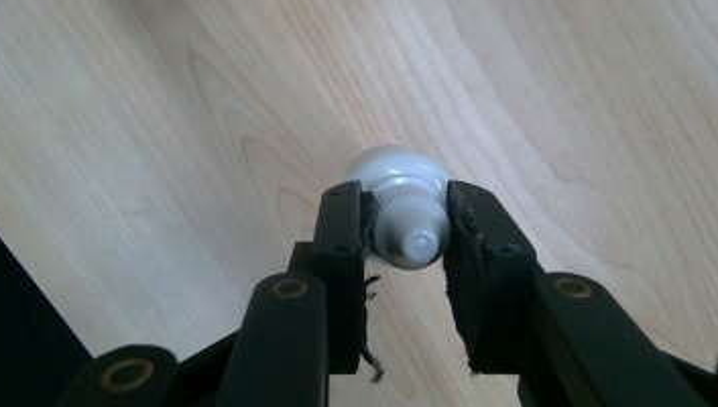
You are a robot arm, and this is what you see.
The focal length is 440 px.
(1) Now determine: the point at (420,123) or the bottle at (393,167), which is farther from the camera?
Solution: the point at (420,123)
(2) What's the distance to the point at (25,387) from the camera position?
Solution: 309 mm
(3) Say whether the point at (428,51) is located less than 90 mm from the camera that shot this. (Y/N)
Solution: N
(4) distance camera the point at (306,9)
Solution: 199 mm
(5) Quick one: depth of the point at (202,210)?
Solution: 214 mm
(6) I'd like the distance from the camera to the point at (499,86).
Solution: 204 mm
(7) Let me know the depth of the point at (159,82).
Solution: 204 mm
